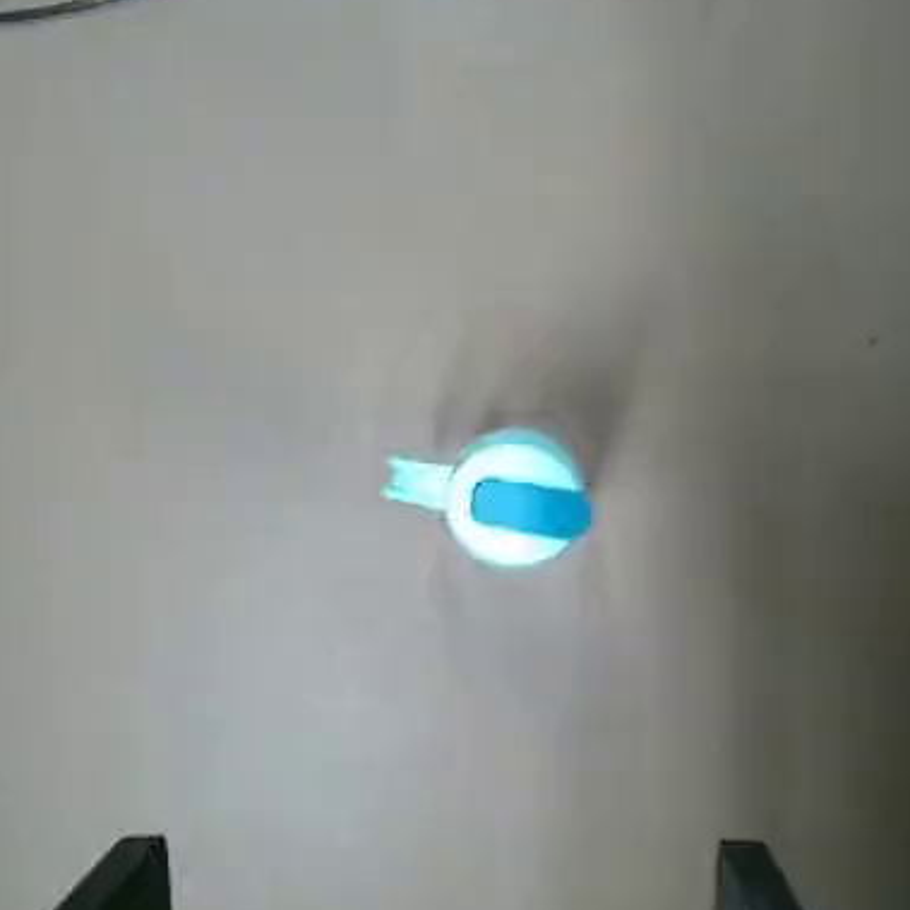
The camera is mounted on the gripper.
what correction lines the end effector up with the upright seasoning bottle seen at [515, 495]? horizontal and vertical
Round it. Right: 0.01 m, then up: 0.04 m.
Advance the TCP 0.56 m along its approach direction: would it remain short of the upright seasoning bottle seen at [515, 495]? No.
